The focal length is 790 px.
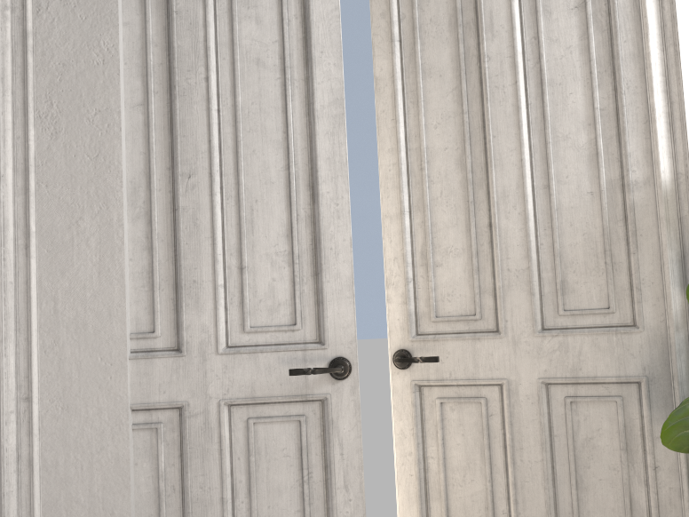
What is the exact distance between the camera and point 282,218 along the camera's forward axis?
279cm

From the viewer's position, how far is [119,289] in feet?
8.98

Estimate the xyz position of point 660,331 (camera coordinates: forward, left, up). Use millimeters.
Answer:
(2702, -1094, -254)

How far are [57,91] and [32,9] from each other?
12.3 inches

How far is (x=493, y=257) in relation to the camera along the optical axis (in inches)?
117

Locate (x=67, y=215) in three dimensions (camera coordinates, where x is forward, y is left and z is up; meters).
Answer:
(2.76, 0.96, 0.15)

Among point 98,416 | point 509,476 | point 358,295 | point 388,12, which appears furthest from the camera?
point 358,295

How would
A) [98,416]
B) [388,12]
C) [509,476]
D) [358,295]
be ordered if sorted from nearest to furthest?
[98,416]
[509,476]
[388,12]
[358,295]

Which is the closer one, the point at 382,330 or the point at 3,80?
the point at 3,80

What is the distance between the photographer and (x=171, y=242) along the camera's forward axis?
110 inches

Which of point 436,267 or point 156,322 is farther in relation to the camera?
point 436,267

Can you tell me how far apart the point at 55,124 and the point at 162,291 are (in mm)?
697

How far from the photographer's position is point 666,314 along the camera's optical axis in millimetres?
2686

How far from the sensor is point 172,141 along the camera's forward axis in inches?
111

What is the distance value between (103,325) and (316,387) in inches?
30.0

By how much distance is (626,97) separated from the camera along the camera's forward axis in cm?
279

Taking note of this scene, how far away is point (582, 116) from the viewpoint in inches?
113

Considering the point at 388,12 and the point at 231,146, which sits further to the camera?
the point at 388,12

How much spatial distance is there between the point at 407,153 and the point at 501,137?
38cm

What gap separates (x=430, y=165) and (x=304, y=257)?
0.69 meters

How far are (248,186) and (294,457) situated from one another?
954 mm

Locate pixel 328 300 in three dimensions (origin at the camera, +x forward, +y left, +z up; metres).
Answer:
(2.74, 0.05, -0.15)

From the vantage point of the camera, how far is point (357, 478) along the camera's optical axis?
269 cm
